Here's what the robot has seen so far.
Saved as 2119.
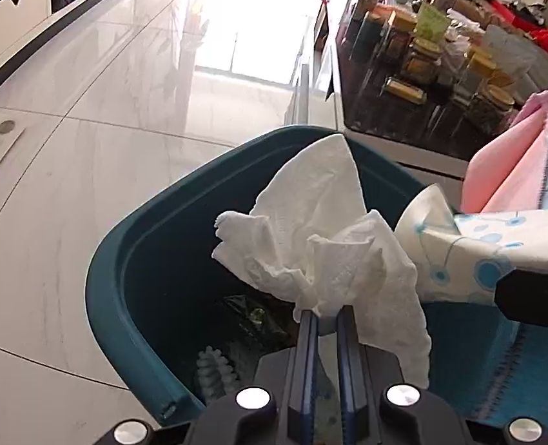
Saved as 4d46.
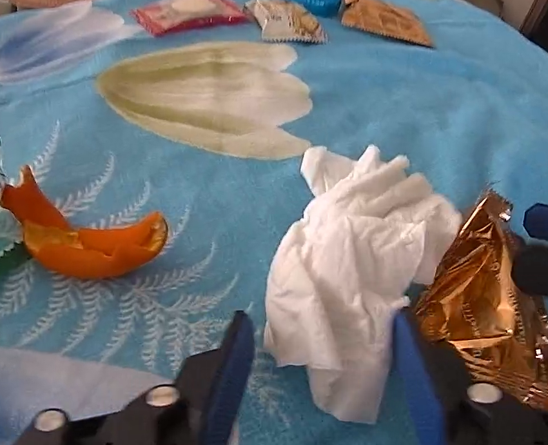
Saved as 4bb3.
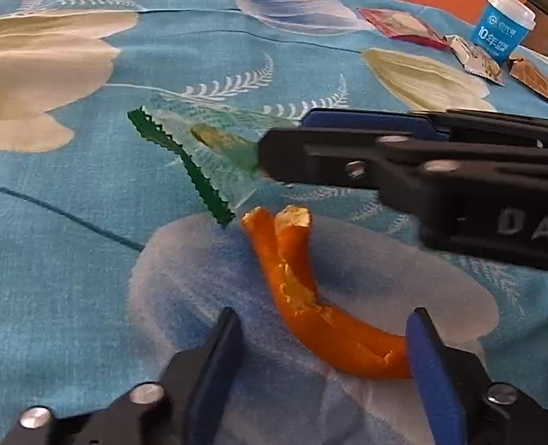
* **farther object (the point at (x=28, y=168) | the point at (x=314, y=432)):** point at (x=28, y=168)
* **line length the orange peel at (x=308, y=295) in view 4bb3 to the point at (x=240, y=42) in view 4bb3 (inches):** 6.9
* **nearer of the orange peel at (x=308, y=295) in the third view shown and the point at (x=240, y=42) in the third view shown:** orange peel at (x=308, y=295) in the third view shown
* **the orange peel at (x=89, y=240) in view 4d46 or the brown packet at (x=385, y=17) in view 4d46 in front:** orange peel
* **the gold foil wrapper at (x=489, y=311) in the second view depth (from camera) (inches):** 4.9
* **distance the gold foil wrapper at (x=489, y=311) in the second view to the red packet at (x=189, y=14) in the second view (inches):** 10.9
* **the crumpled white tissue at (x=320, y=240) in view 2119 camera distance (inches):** 5.1
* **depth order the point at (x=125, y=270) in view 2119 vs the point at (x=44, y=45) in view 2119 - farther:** point at (x=44, y=45) in view 2119
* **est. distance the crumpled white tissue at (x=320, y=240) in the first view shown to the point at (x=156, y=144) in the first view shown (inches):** 45.3
